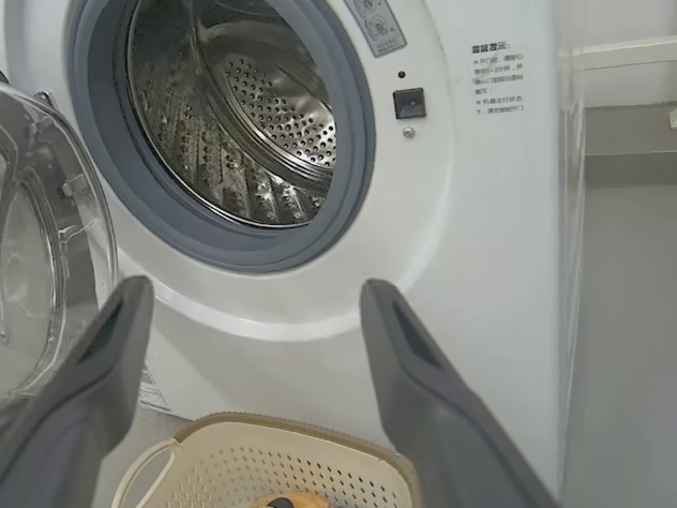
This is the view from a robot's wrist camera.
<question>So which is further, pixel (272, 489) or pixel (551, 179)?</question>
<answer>pixel (272, 489)</answer>
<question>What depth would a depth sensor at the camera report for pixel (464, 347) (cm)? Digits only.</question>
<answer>46.5</answer>
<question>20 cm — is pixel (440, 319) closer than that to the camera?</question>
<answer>nope</answer>
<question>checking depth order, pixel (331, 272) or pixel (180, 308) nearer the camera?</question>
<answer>pixel (331, 272)</answer>
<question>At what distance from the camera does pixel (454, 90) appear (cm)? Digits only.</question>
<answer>34.0</answer>
